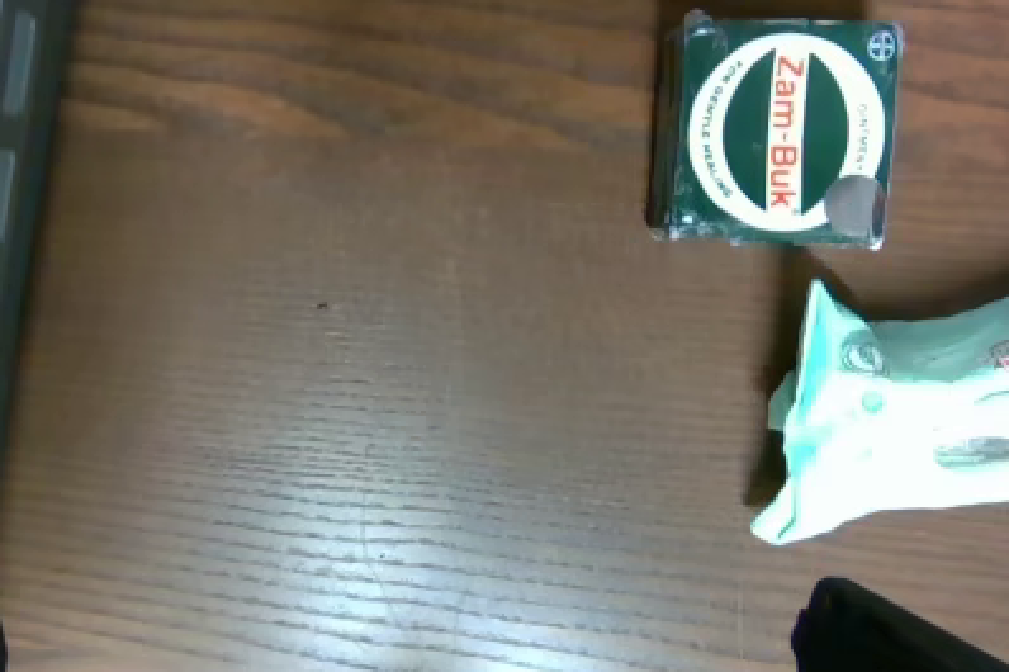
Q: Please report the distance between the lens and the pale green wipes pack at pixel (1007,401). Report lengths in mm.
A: 225
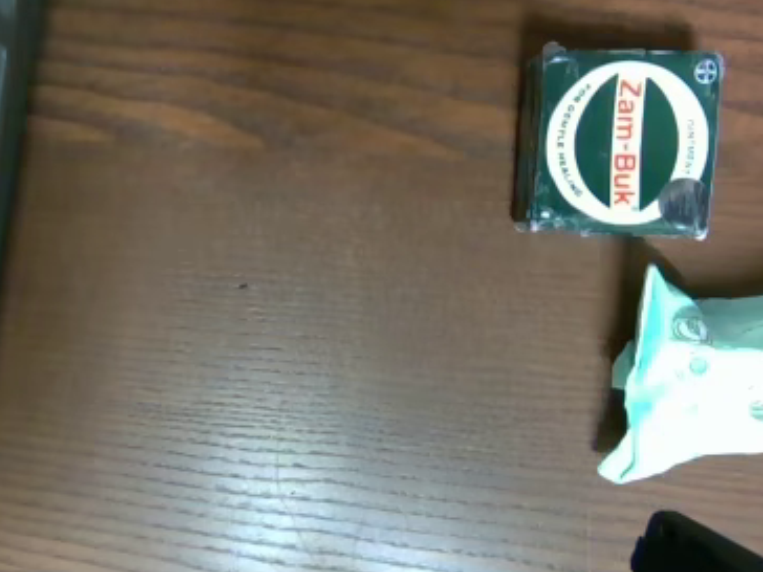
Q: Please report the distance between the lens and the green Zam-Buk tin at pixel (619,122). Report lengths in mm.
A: 233
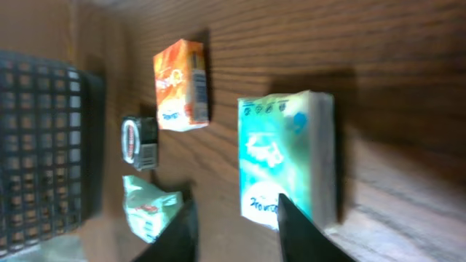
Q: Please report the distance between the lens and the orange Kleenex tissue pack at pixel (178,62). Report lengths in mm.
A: 197
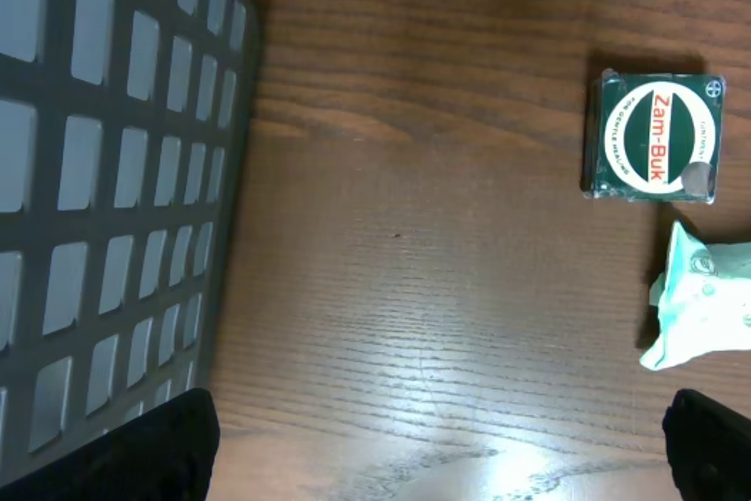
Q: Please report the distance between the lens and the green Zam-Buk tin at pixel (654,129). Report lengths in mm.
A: 233
